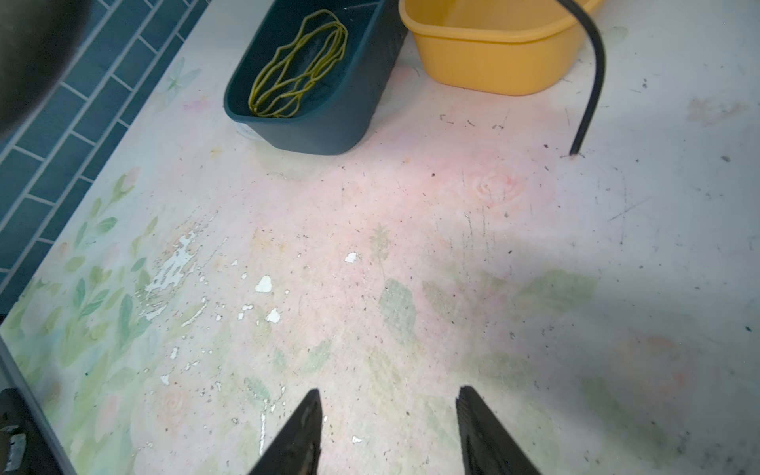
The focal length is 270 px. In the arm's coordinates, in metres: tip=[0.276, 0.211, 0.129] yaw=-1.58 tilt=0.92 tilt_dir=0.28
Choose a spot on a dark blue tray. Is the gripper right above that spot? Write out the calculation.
Dark blue tray: pixel (328, 126)
Where the gripper would land: (439, 385)
Gap right in the image ≈ -0.076 m
Gap up in the image ≈ 0.207 m
Image right, in the arm's axes = (cos(yaw), sin(yaw)) = (cos(-1.58), sin(-1.58)) = (-0.009, -1.000)
Image up, in the arm's axes = (-sin(yaw), cos(yaw)) = (1.000, -0.009)
Move = gap right × image right + gap up × image up = -0.076 × (-0.009, -1.000) + 0.207 × (1.000, -0.009) = (0.208, 0.074) m
New position = tip + move = (0.276, 0.211) + (0.208, 0.074) = (0.484, 0.285) m
Distance to move = √(0.208² + 0.074²) = 0.221 m
Lined up (within 0.02 m)? 0.221 ≥ 0.02, so no
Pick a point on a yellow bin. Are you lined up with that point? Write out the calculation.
Yellow bin: pixel (502, 46)
Where the gripper would land: (439, 385)
Gap right in the image ≈ 0.077 m
Gap up in the image ≈ 0.218 m
Image right, in the arm's axes = (cos(yaw), sin(yaw)) = (cos(-1.58), sin(-1.58)) = (-0.009, -1.000)
Image up, in the arm's axes = (-sin(yaw), cos(yaw)) = (1.000, -0.009)
Move = gap right × image right + gap up × image up = 0.077 × (-0.009, -1.000) + 0.218 × (1.000, -0.009) = (0.217, -0.079) m
New position = tip + move = (0.276, 0.211) + (0.217, -0.079) = (0.493, 0.132) m
Distance to move = √(0.217² + (-0.079)²) = 0.231 m
Lined up (within 0.02 m)? 0.231 ≥ 0.02, so no
